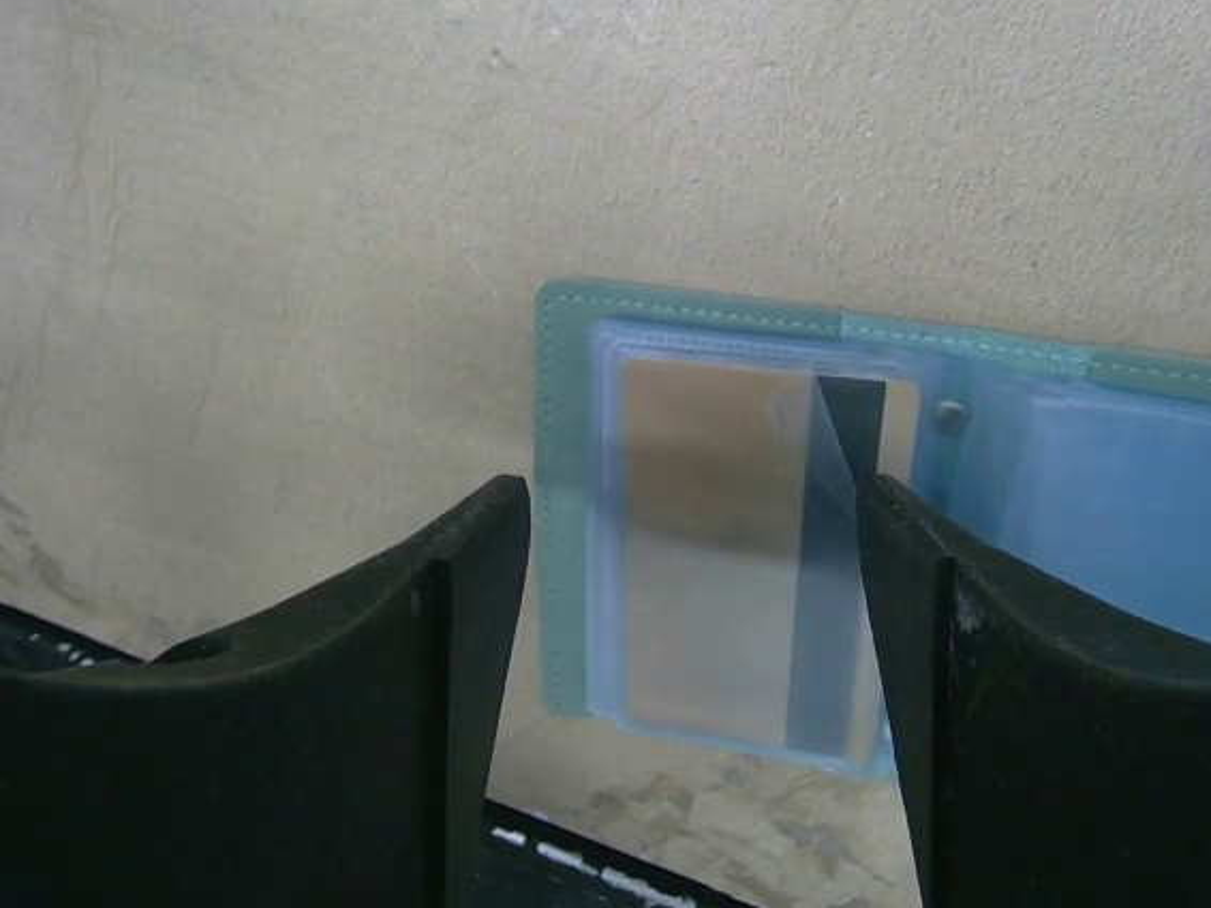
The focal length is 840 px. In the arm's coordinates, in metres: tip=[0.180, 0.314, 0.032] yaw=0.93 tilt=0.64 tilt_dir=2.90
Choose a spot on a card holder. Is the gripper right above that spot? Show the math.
Card holder: at (1194, 491)
Where the gripper would land: (717, 461)
Error right in the image ≈ 0.085 m
Error up in the image ≈ 0.001 m
Image right, in the arm's axes = (cos(yaw), sin(yaw)) = (cos(0.93), sin(0.93)) = (0.598, 0.802)
Image up, in the arm's axes = (-sin(yaw), cos(yaw)) = (-0.802, 0.598)
Move = error right × image right + error up × image up = 0.085 × (0.598, 0.802) + 0.001 × (-0.802, 0.598) = (0.050, 0.069) m
Goal = tip + move = (0.180, 0.314) + (0.050, 0.069) = (0.230, 0.383) m
Length of the move = √(0.050² + 0.069²) = 0.085 m
Lined up (within 0.02 m)? 0.085 ≥ 0.02, so no
